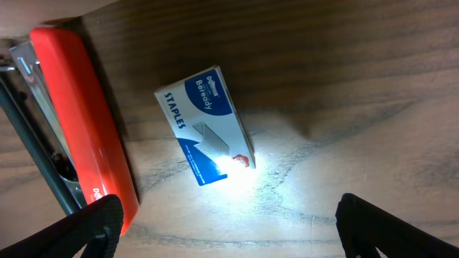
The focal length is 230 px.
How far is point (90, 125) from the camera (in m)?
0.10
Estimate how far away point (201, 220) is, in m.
0.14
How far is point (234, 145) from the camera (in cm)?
10.8
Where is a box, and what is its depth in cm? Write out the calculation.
Pixel: (195, 101)
Opposite edges: (186, 79), (226, 177)
Size in pixels = sqrt((226 - 186)^2 + (177 - 79)^2) = 106 px
Physical size ≈ 4.9 cm
Distance = focal length * physical size / size in pixels = 230 * 4.9 / 106 = 10.6 cm
